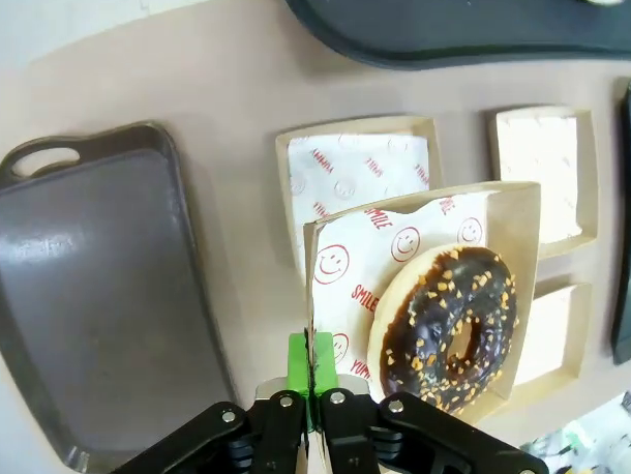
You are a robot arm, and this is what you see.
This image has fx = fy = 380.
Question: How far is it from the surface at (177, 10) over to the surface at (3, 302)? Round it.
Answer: 36 cm.

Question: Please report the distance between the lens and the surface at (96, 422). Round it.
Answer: 36 cm.

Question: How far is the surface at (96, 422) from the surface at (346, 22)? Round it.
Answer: 51 cm.

